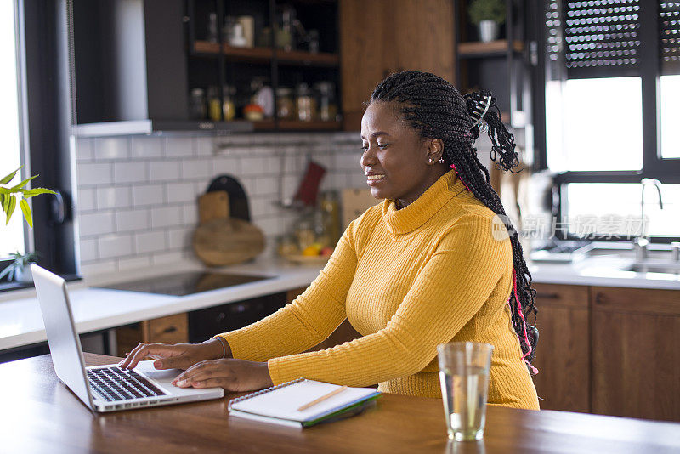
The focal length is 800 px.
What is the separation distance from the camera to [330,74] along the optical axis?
4367 millimetres

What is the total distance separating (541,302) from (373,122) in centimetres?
186

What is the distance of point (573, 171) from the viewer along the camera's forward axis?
420 cm

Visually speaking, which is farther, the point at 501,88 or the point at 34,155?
the point at 501,88

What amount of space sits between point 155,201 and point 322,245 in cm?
98

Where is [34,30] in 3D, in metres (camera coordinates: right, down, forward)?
(-1.26, -0.81, 3.29)

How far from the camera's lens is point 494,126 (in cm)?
205

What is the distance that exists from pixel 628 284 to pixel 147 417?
7.80 feet

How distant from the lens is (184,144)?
12.6 feet

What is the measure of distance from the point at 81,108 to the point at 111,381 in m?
1.94

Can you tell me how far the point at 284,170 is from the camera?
4.43 meters

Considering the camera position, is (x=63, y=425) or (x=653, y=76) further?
(x=653, y=76)

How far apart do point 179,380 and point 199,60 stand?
2.51 m

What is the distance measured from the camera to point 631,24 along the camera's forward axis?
12.9ft

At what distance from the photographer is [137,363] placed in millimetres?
1792

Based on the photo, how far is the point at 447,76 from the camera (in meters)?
3.94

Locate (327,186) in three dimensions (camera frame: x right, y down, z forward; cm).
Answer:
(-7, -24, 467)

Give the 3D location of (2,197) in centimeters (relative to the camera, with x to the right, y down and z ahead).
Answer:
(-76, -7, 180)

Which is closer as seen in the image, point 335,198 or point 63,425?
point 63,425

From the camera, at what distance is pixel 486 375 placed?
1.31 m

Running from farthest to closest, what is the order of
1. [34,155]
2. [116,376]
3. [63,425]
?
[34,155]
[116,376]
[63,425]

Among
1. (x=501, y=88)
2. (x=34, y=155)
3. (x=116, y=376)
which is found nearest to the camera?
(x=116, y=376)

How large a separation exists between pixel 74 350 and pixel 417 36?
2930 millimetres
